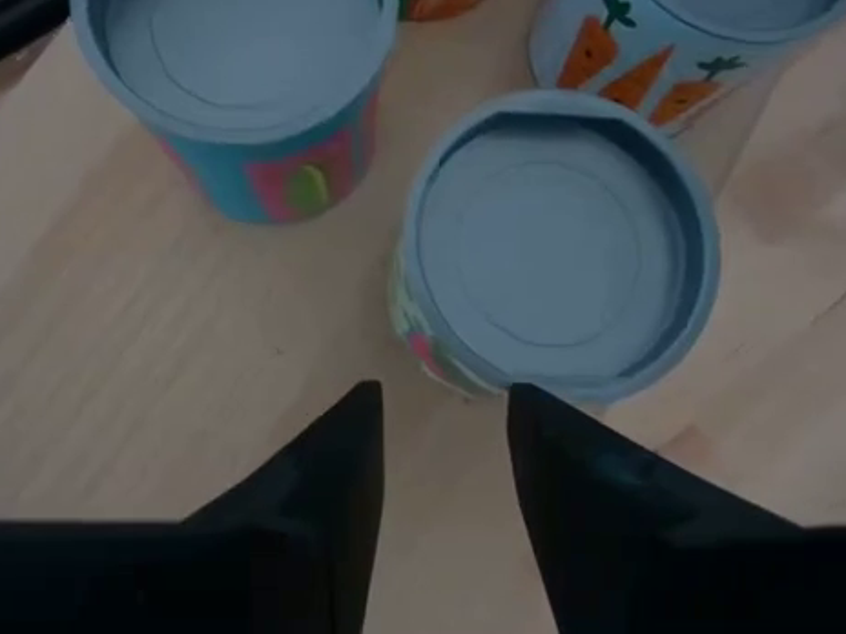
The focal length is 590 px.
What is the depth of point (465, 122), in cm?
11.3
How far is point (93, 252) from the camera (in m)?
0.16
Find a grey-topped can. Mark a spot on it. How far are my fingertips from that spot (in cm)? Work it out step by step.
Where the fingertips would meet: pixel (454, 414), depth ≈ 11.0 cm
Grey-topped can: pixel (560, 243), depth ≈ 11.5 cm
Ahead = object depth − fingertip depth = 11.5 − 11.0 = 0.5 cm
Right of the fingertips ≈ 2.1 cm
Down from the fingertips ≈ -3.2 cm
Distance = √(ahead² + right² + down²) = √(0.5² + 2.1² + (-3.2)²) = 3.9 cm
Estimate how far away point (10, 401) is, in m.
0.16
